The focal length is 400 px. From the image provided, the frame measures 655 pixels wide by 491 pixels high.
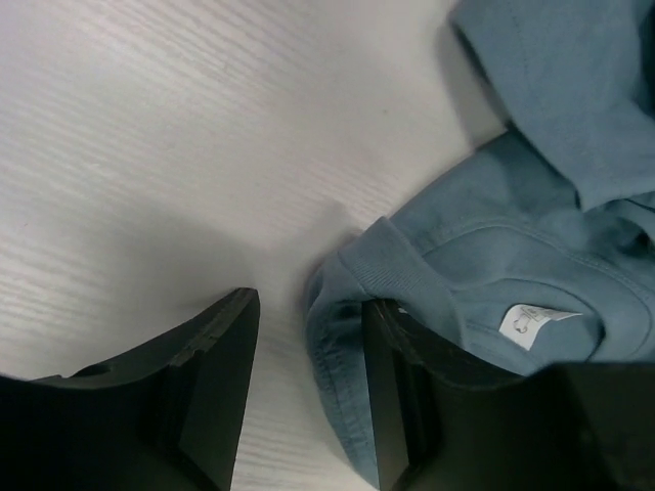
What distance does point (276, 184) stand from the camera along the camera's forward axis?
0.147 metres

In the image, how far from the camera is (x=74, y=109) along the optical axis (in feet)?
0.389

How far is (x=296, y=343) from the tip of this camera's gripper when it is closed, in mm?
26

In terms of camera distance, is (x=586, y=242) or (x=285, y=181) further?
(x=586, y=242)

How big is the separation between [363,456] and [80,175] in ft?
0.516

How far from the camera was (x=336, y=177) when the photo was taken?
0.155 metres

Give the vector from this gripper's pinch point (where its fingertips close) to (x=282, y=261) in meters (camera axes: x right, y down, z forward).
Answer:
(-0.010, -0.013, 0.005)

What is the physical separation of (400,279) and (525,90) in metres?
0.085

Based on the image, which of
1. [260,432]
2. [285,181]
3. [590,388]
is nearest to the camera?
[590,388]

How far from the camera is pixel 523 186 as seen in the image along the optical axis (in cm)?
17.4

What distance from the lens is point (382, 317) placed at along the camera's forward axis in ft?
0.367

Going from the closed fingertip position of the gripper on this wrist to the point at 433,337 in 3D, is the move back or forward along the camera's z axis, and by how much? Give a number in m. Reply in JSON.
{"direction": "back", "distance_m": 0.054}

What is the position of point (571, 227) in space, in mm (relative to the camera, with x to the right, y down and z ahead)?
(116, -11, 185)

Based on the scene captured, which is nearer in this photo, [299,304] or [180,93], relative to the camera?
[180,93]

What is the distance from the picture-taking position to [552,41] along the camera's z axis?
0.472 feet

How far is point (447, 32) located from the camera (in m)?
0.159

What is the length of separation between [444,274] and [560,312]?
69 mm

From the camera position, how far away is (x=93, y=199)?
12.6cm

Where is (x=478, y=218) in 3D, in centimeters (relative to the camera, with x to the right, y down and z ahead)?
(6.5, -1.4, 16.8)

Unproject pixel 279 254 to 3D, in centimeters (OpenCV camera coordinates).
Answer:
(-1.7, 0.1, 15.3)

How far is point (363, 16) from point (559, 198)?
0.115 metres

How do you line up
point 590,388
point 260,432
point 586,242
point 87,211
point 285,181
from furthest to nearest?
point 586,242
point 260,432
point 285,181
point 87,211
point 590,388

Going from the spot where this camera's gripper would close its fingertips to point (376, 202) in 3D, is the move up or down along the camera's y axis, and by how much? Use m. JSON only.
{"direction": "up", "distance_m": 0.037}

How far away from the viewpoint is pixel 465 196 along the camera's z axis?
0.552ft

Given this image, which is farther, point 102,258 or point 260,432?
point 260,432

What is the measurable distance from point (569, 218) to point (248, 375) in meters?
0.159

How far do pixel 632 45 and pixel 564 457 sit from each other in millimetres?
203
